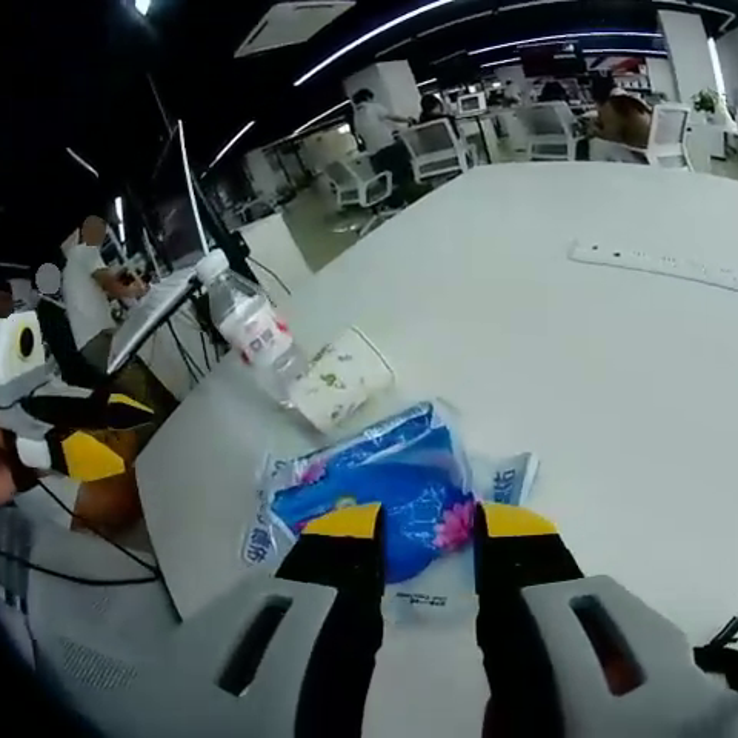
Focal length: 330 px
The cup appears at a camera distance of 25.2 centimetres.
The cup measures 5.6 centimetres across.
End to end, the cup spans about 7.9 centimetres.
